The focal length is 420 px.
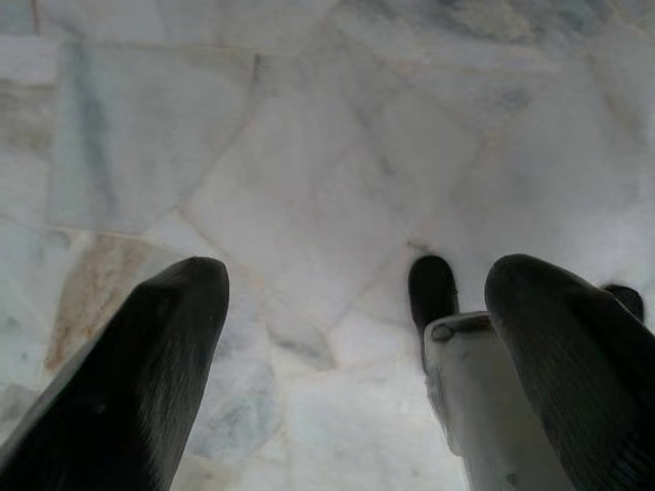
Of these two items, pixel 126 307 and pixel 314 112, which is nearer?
pixel 126 307

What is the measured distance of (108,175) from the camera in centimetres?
70.3

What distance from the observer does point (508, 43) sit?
2.032 ft

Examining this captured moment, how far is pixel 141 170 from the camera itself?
69.4 centimetres

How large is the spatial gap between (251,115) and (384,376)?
47.1 cm

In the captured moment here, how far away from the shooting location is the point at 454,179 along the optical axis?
63.6cm

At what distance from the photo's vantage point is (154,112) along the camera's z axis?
0.69 m

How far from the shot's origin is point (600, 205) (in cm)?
61.3

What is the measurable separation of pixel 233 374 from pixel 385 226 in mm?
352

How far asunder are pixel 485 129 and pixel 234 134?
392mm

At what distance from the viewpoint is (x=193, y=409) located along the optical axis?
0.09 m

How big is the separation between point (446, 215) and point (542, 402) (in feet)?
1.91

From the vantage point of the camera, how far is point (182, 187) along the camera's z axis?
687 mm

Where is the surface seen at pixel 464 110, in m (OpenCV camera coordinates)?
(0.200, -0.208, 0.630)

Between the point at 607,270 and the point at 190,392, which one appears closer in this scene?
the point at 190,392

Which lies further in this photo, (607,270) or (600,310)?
(607,270)

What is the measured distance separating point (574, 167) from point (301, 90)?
43.1 centimetres

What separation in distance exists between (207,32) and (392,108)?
326 mm

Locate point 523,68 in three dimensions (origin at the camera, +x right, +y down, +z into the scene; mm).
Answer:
(286, -270, 619)

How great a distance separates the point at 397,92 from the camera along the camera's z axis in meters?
0.64

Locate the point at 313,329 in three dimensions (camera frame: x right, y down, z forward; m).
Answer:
(-0.030, 0.133, 0.676)
